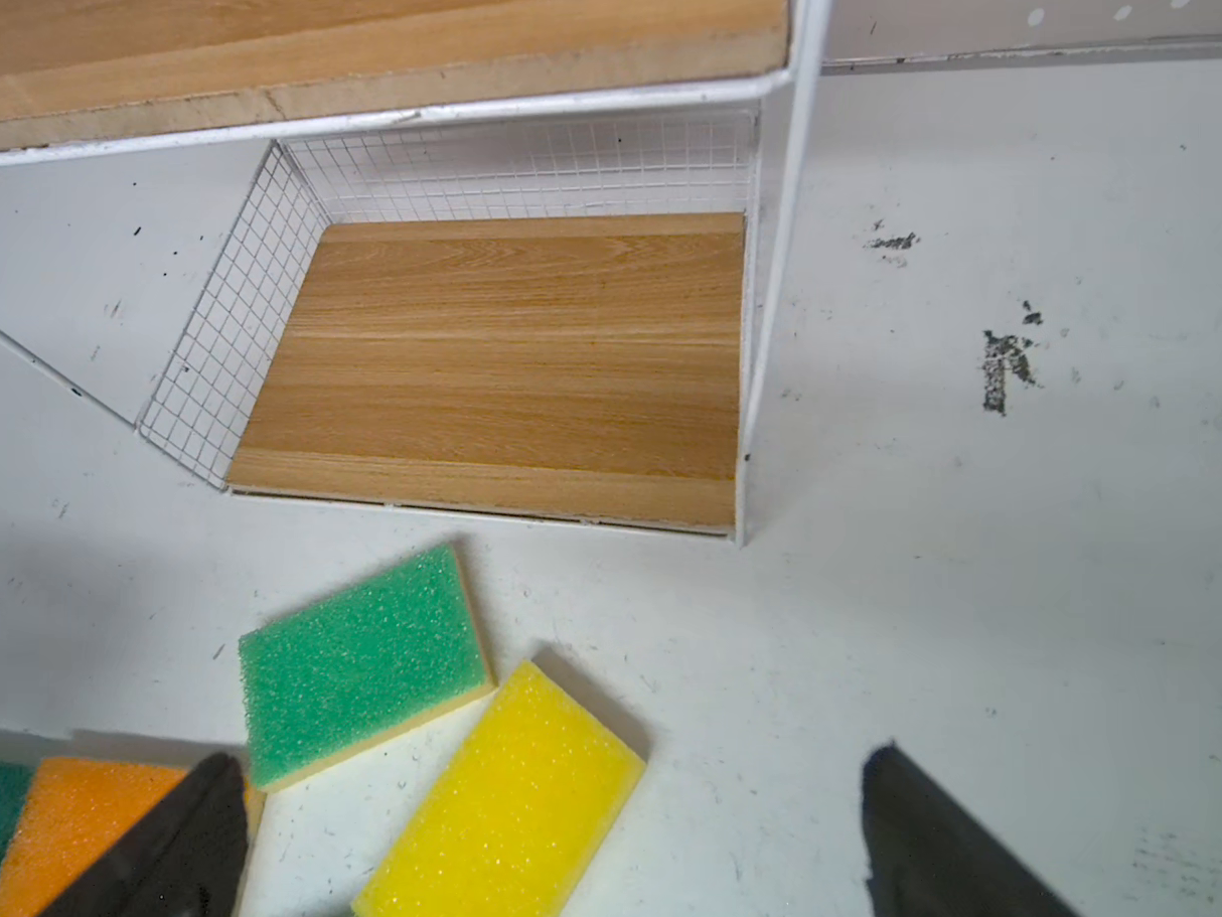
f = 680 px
Q: Compare the yellow sponge at pixel (464, 897) with the light green sponge at pixel (369, 662): which one is closer to the camera?
A: Between the light green sponge at pixel (369, 662) and the yellow sponge at pixel (464, 897), the nearer to the camera turns out to be the yellow sponge.
Q: Can you estimate how wide the light green sponge at pixel (369, 662) actually is, in millimeters?
A: The light green sponge at pixel (369, 662) is roughly 70 mm across.
Q: Before I go further, how long is the light green sponge at pixel (369, 662), in millimeters?
A: Tip to tip, the light green sponge at pixel (369, 662) measures about 116 mm.
